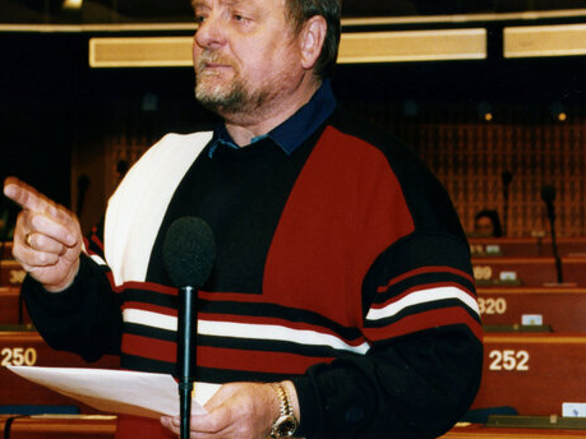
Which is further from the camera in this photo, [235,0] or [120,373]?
[235,0]

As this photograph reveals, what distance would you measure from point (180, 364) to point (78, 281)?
0.47 metres

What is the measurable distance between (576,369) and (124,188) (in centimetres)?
245

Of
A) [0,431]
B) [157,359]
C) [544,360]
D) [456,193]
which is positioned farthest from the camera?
[456,193]

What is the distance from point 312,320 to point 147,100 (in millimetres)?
11037

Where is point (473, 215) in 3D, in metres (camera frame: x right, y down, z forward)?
(2.48, -0.06, 14.22)

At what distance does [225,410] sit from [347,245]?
1.16 feet

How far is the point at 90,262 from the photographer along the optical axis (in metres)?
1.69

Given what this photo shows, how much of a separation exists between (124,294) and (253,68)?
0.43 m

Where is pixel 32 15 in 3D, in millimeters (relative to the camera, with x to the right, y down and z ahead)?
(-2917, -2281, 11428)

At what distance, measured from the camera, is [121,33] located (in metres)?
11.4

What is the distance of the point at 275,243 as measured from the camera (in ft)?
5.07

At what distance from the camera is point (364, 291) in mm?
1519

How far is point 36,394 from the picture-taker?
13.7ft

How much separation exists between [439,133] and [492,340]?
10.3 metres

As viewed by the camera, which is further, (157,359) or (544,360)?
(544,360)

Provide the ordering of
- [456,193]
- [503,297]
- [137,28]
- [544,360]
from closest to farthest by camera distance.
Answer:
[544,360] < [503,297] < [137,28] < [456,193]

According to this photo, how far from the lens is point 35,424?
257cm

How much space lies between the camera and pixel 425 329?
1.44m

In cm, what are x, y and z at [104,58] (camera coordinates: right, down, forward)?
(-213, -182, 1150)

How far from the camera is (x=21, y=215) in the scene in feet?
5.16

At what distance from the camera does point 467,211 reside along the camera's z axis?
556 inches

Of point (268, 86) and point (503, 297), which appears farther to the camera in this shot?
point (503, 297)
